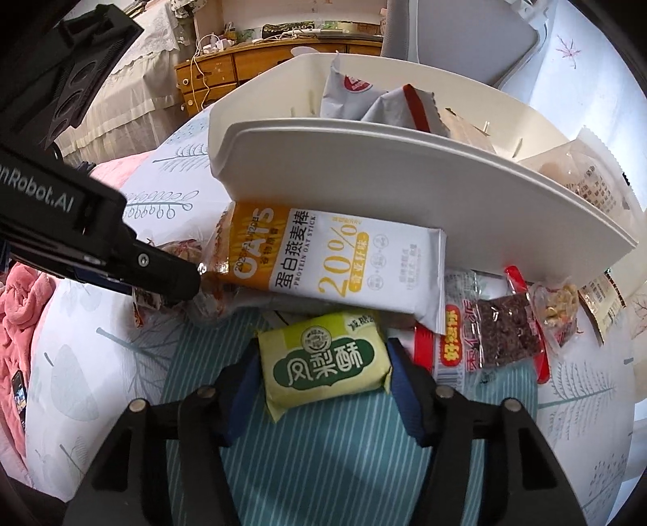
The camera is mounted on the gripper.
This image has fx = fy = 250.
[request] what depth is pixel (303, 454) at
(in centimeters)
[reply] 9.8 centimeters.
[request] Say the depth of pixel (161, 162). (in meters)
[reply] 0.240 meters.
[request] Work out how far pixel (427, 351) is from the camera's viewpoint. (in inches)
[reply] 4.4 inches.
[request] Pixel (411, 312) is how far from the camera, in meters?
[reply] 0.107 meters.
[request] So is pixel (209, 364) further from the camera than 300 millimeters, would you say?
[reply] No.
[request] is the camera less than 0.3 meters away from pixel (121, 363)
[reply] Yes.
